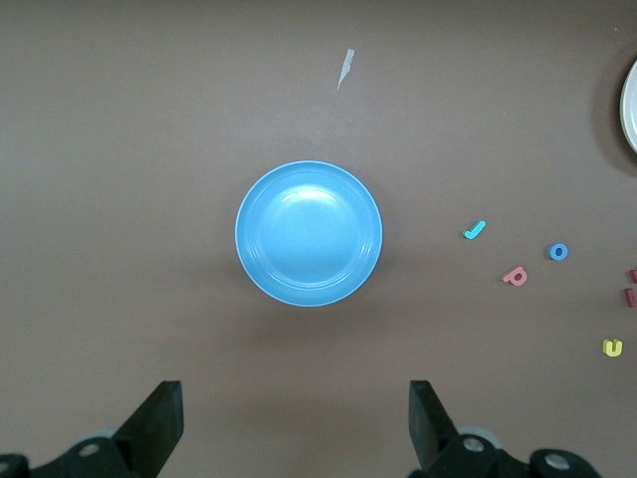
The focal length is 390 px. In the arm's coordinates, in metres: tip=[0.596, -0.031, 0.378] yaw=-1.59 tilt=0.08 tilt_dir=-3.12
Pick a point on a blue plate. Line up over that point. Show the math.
Blue plate: at (309, 229)
Where the gripper would land: (313, 242)
Offset right in the picture ≈ -0.005 m
Offset up in the picture ≈ 0.019 m
Picture right, in the arm's axes = (cos(yaw), sin(yaw)) = (cos(-1.59), sin(-1.59)) = (-0.019, -1.000)
Picture up, in the arm's axes = (-sin(yaw), cos(yaw)) = (1.000, -0.019)
Move = offset right × picture right + offset up × picture up = -0.005 × (-0.019, -1.000) + 0.019 × (1.000, -0.019) = (0.019, 0.005) m
New position = tip + move = (0.596, -0.031) + (0.019, 0.005) = (0.615, -0.026) m
Length of the move = √(0.019² + 0.005²) = 0.01965 m
Lined up to begin with (within 0.02 m)? 0.01965 < 0.02, so yes
